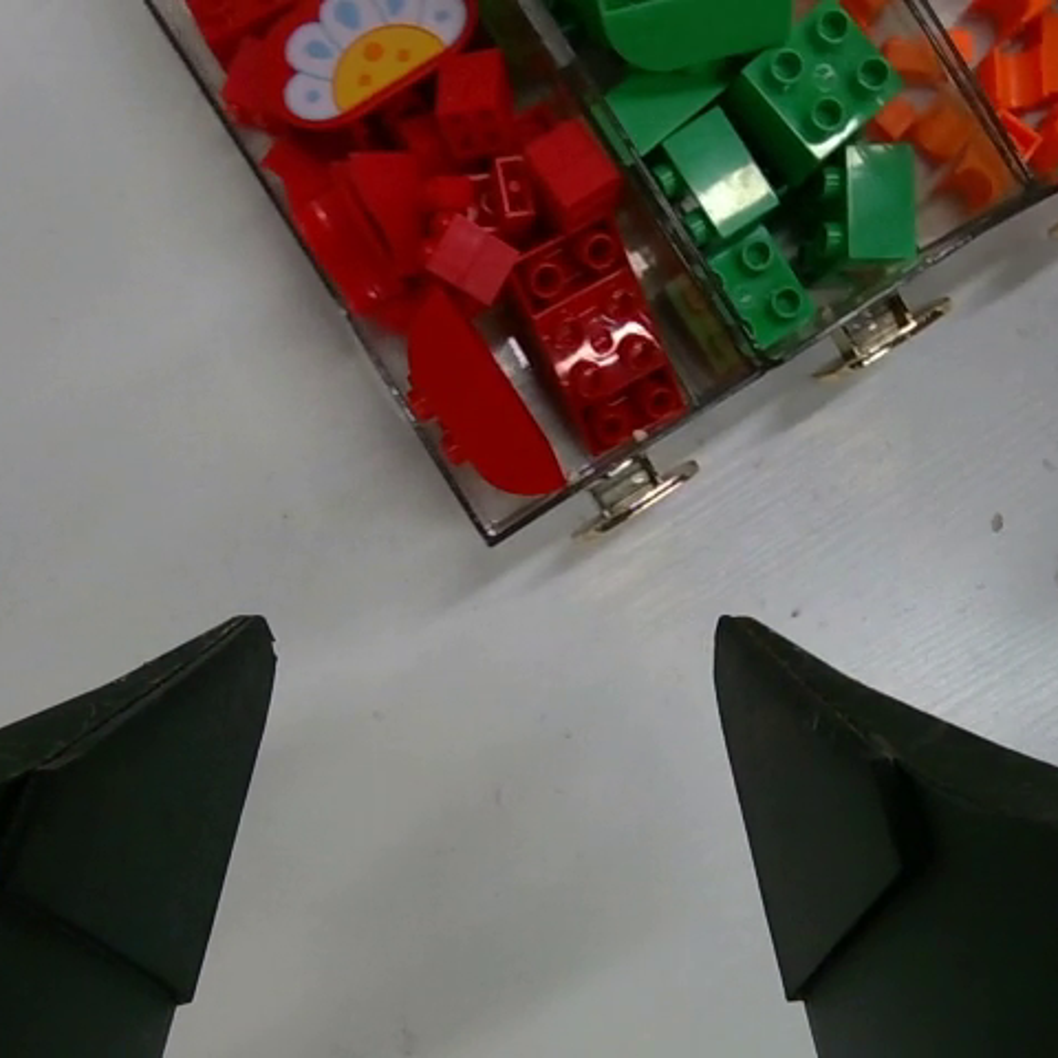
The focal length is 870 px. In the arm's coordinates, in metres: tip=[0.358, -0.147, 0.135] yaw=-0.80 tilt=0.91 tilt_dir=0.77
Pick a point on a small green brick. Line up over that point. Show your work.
Small green brick: pixel (702, 164)
Spot straight below the gripper: (501, 599)
Error right in the image ≈ 0.056 m
Error up in the image ≈ 0.120 m
Image right, in the arm's axes = (cos(yaw), sin(yaw)) = (cos(-0.80), sin(-0.80)) = (0.697, -0.717)
Image up, in the arm's axes = (-sin(yaw), cos(yaw)) = (0.717, 0.697)
Move = error right * image right + error up * image up = 0.056 * (0.697, -0.717) + 0.120 * (0.717, 0.697) = (0.125, 0.043) m
Target = tip + move = (0.358, -0.147) + (0.125, 0.043) = (0.483, -0.104) m
Length of the move = sqrt(0.125^2 + 0.043^2) = 0.132 m
Lined up to begin with (within 0.02 m)? 0.132 >= 0.02, so no
